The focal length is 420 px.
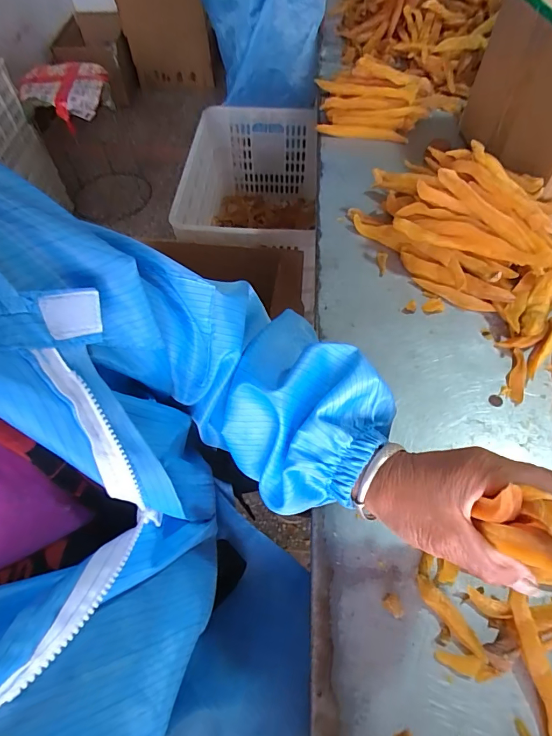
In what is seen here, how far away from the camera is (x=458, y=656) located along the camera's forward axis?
342mm

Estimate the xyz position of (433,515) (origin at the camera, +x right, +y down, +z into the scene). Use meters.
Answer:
(0.099, 0.092, 0.262)

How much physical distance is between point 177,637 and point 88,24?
2.834m

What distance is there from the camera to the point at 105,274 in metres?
0.263

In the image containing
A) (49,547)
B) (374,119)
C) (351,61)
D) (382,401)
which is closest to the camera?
(49,547)

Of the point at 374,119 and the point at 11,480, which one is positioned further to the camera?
the point at 374,119

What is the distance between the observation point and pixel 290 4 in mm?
940

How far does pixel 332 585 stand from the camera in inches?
14.75

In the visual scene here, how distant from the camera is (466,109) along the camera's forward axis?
75.3cm

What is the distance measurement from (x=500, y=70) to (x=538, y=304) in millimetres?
417

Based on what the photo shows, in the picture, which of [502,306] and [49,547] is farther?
[502,306]

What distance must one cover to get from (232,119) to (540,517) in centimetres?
126.5

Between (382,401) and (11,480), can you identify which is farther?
(382,401)

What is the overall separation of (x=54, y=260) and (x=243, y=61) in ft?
3.422

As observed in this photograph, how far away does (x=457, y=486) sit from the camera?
258 mm

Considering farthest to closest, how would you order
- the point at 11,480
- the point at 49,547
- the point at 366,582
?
the point at 366,582 → the point at 49,547 → the point at 11,480

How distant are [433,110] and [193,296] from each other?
26.75 inches

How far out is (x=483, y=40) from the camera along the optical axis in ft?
2.573

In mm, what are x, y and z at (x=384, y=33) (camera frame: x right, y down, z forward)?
(242, -744, 930)

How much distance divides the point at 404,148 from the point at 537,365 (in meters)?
0.489

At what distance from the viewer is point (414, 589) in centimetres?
36.9

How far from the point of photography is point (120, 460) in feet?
0.809

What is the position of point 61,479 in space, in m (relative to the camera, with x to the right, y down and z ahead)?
(-0.130, 0.067, 0.252)
